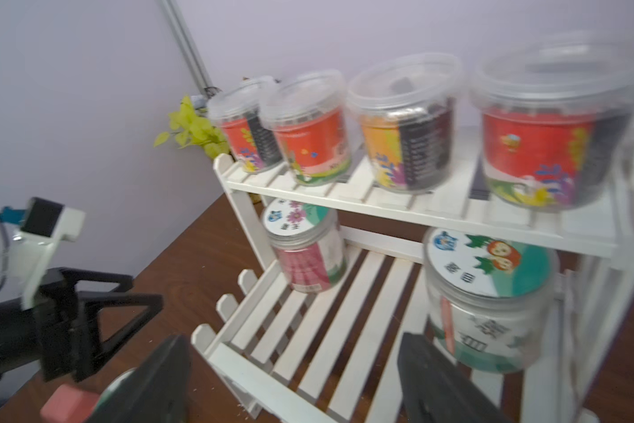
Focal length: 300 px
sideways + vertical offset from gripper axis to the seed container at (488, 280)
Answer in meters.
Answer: right by 0.136; down by 0.061
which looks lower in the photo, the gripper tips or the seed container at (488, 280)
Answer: the gripper tips
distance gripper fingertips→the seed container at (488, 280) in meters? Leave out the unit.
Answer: 0.178
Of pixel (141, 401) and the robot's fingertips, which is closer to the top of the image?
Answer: the robot's fingertips
